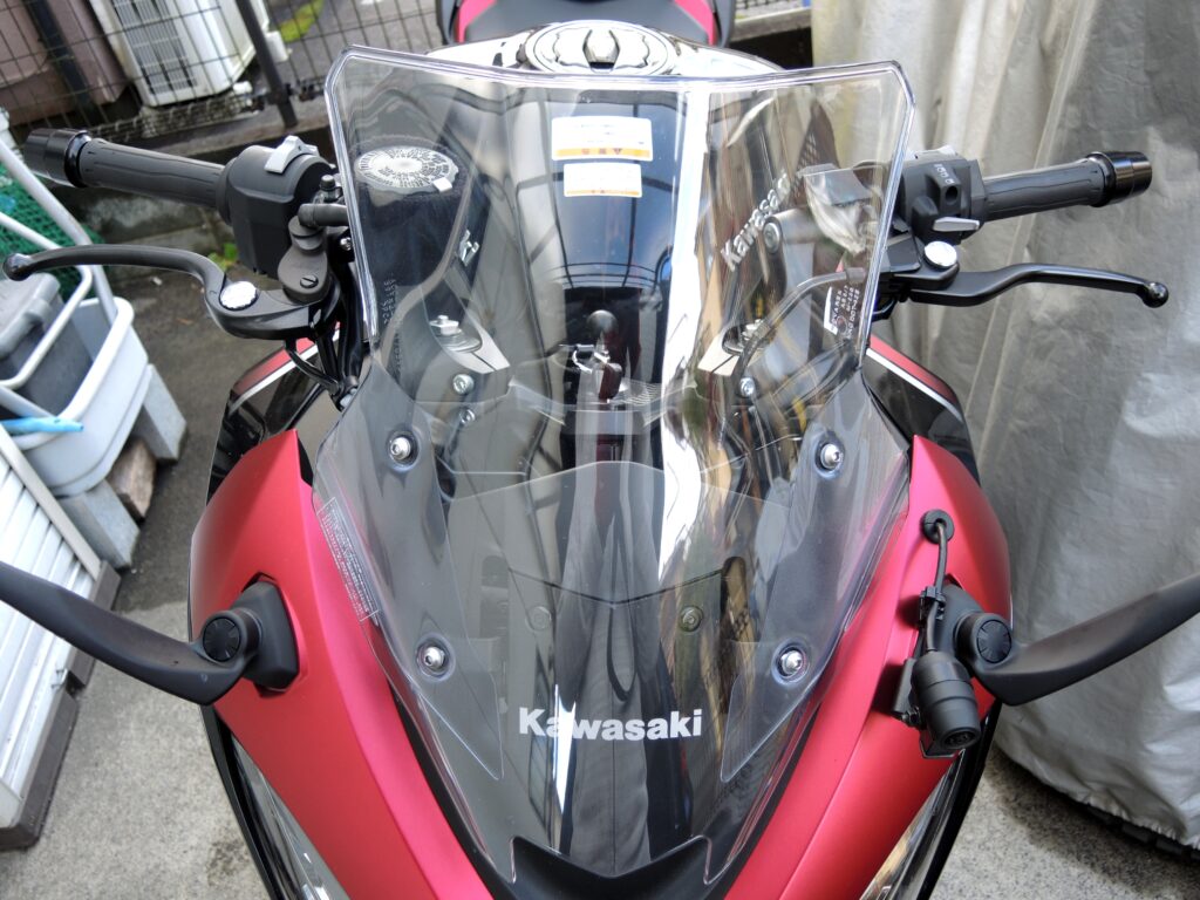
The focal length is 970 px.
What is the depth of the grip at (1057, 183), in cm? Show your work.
Edges: (982, 207), (1151, 167)
Real size ~ 12.7 cm
Apparent size = sqrt((1151 - 982)**2 + (207 - 167)**2) = 174 px
Depth = focal length * real size / apparent size = 970 * 12.7 / 174 = 70.8 cm
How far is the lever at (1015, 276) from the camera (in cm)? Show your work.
Edges: (909, 290), (1168, 292)
Real size ~ 17.7 cm
Apparent size = sqrt((1168 - 909)**2 + (292 - 290)**2) = 259 px
Depth = focal length * real size / apparent size = 970 * 17.7 / 259 = 66.3 cm
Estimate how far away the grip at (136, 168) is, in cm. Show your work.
Edges: (24, 149), (221, 183)
Real size ~ 14.6 cm
Apparent size = sqrt((221 - 24)**2 + (183 - 149)**2) = 200 px
Depth = focal length * real size / apparent size = 970 * 14.6 / 200 = 70.8 cm
